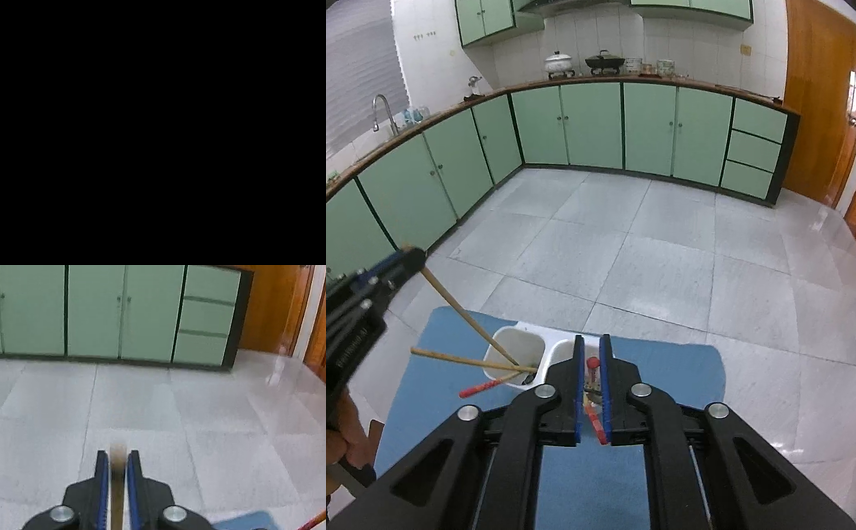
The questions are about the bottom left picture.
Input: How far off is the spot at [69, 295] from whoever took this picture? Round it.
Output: The spot at [69, 295] has a depth from the camera of 162 cm.
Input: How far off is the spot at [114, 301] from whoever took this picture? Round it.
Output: The spot at [114, 301] has a depth from the camera of 169 cm.
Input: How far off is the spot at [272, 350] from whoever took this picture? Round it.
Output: The spot at [272, 350] has a depth from the camera of 266 cm.
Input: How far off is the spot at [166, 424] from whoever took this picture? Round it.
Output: The spot at [166, 424] has a depth from the camera of 147 cm.
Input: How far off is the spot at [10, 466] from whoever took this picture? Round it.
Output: The spot at [10, 466] has a depth from the camera of 104 cm.
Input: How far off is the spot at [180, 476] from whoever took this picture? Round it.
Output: The spot at [180, 476] has a depth from the camera of 118 cm.
